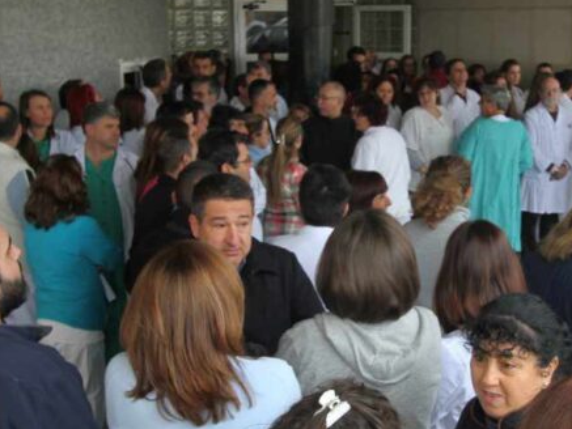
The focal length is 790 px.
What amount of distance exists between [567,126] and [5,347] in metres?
6.21

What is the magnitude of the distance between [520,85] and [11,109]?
32.5 feet

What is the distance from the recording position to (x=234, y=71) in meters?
12.6

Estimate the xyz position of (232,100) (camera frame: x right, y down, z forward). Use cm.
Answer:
(-56, -122, 844)

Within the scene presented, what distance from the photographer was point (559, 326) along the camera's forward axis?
201cm

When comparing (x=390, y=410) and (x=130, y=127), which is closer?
(x=390, y=410)

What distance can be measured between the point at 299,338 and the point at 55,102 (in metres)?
6.14

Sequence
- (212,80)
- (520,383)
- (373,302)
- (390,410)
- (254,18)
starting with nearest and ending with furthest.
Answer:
(390,410) → (520,383) → (373,302) → (212,80) → (254,18)

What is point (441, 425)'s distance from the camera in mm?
2727

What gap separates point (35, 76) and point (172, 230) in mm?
4717

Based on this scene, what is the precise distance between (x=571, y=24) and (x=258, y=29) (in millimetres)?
5007

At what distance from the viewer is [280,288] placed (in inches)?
119

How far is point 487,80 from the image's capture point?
10534 millimetres

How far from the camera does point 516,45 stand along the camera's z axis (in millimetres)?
12774

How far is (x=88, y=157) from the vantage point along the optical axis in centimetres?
502

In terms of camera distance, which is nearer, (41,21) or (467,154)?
(467,154)

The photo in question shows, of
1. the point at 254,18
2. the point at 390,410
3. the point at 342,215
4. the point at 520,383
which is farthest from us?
the point at 254,18

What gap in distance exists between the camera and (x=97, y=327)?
13.3ft

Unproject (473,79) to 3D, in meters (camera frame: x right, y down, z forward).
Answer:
(2.51, -1.82, 10.29)

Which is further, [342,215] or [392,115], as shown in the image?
[392,115]

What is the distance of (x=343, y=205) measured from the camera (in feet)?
11.8

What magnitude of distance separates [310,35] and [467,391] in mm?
7681

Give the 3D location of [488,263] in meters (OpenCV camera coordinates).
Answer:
(0.72, 0.17, 2.74)
